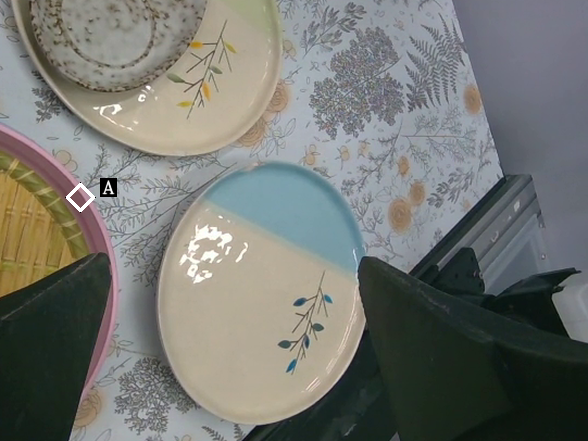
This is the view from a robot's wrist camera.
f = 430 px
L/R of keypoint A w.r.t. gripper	left
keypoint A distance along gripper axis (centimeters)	7.9
